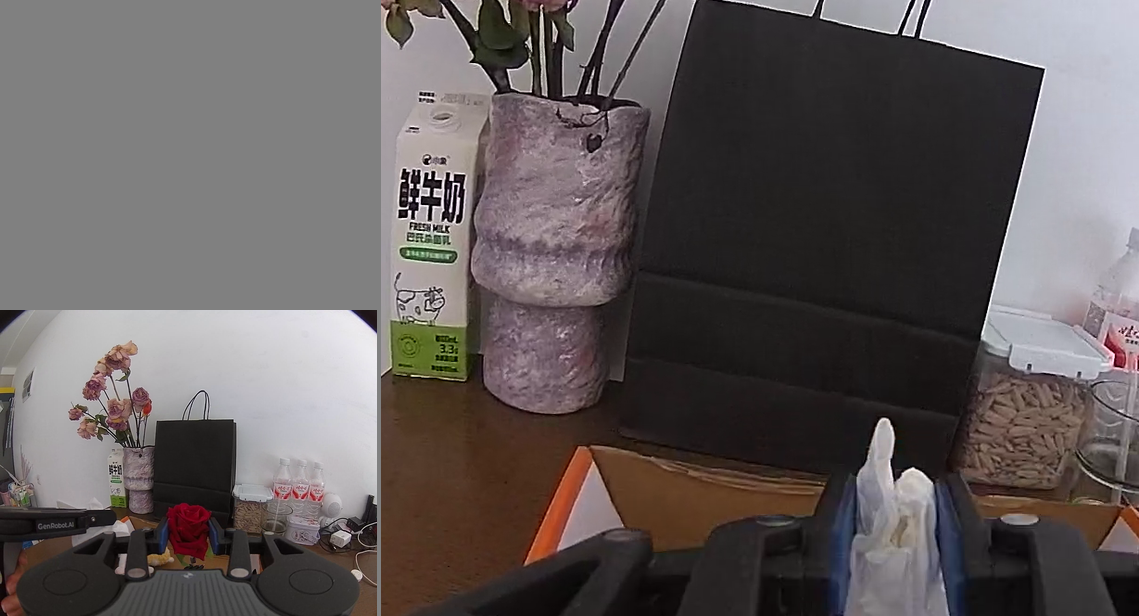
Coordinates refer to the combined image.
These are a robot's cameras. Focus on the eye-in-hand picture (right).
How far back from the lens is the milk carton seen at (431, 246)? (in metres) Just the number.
0.520
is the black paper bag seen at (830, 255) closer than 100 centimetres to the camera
Yep
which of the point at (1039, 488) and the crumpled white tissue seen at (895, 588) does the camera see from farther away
point at (1039, 488)
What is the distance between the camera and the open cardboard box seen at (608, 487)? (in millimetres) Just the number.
372
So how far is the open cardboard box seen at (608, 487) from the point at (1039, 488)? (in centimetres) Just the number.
35.6
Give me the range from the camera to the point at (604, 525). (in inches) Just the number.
14.0
